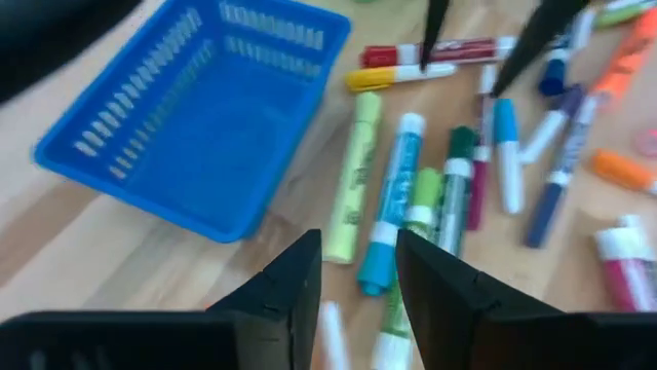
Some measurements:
Q1. Someone directly behind the camera, looking where it looks, wants to face the pink-capped marker at (482, 108). Should they turn left or right?
Options: left | right
A1. right

Q2. On the horizontal interval spanning the centers of the pink-capped marker at (482, 108) and the blue marker at (377, 271), which end, left or right, is the blue marker at (377, 271) at?
Options: left | right
A2. left

Q3. Compared with the right side of the image, does the left side show more or less of the blue basket at (177, 135)?
Options: less | more
A3. more

Q4. Is a right pan the correct fix for the blue basket at (177, 135) being off-centre?
Options: yes | no
A4. no

